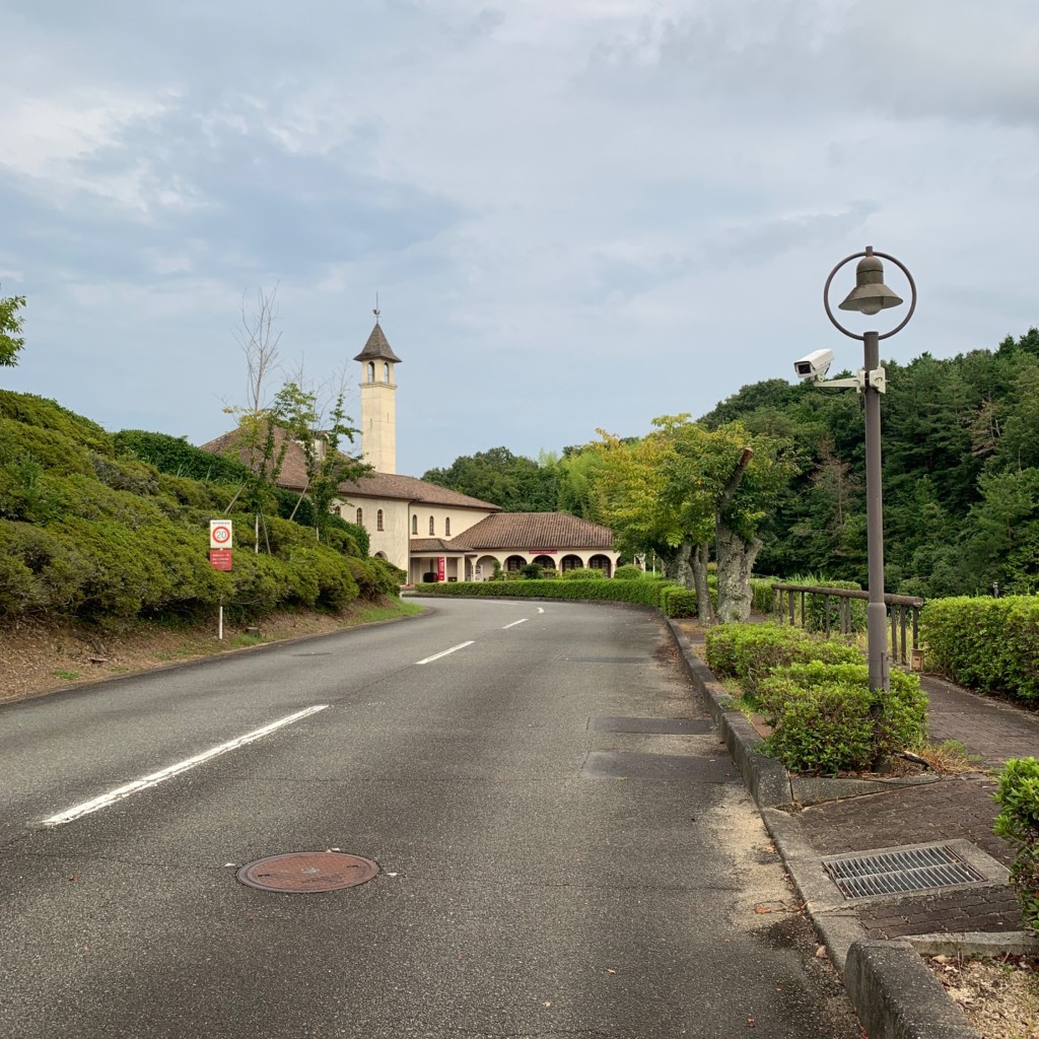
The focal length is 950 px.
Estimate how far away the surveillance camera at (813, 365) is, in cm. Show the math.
Edge pixels: (793, 363), (831, 363)
Actual size: about 27.6 cm
Apparent size = 831 - 793 = 38 px
Distance from the camera = focal length * actual size / apparent size = 950 * 27.6 / 38 = 690.0 cm
